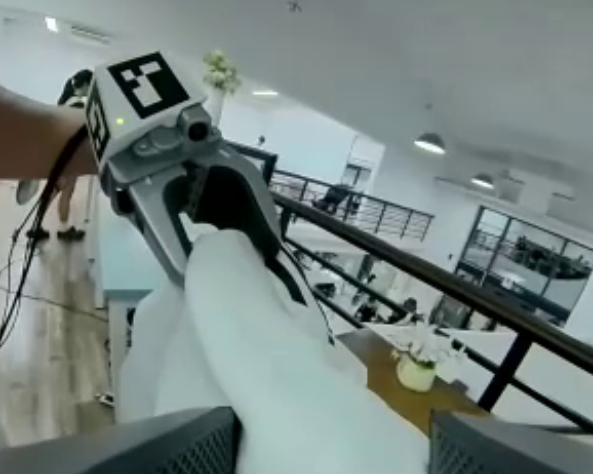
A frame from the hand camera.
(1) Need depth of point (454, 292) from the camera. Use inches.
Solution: 41.0 inches
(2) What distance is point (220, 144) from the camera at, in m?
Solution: 0.280 metres
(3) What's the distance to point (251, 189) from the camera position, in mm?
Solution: 283 millimetres
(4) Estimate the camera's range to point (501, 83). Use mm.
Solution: 3661 millimetres
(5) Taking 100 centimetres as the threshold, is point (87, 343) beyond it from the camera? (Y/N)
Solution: Y
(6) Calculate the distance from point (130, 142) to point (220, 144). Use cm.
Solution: 7.9 centimetres
